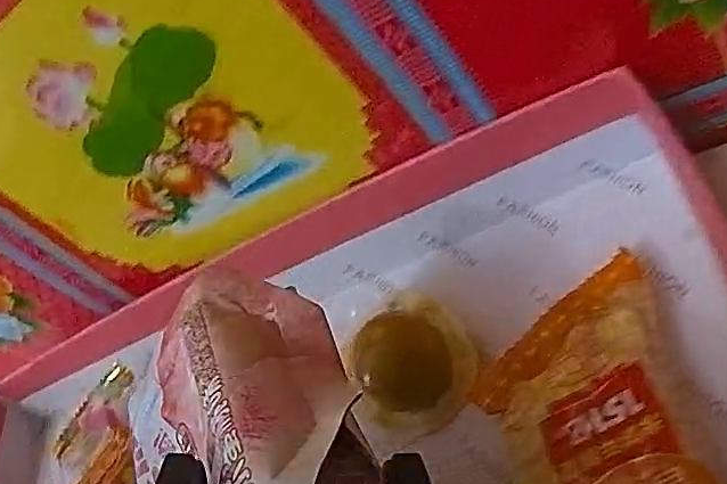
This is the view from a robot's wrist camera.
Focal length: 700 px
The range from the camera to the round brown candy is 179mm.
